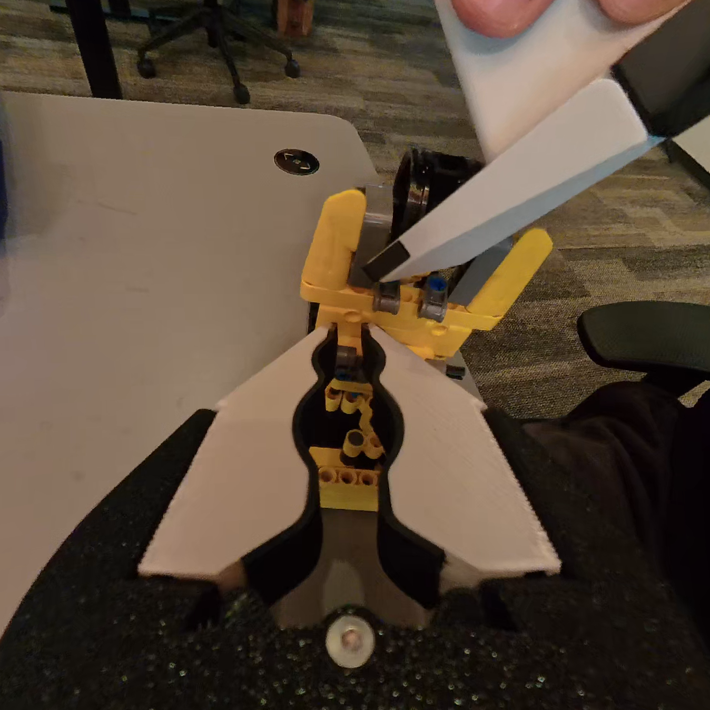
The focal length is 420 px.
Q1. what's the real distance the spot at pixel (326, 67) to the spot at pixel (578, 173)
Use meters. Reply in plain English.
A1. 2.52 m

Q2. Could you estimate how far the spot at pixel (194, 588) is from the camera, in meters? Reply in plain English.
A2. It's about 0.06 m away.

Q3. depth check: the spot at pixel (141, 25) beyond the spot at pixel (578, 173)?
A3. Yes.

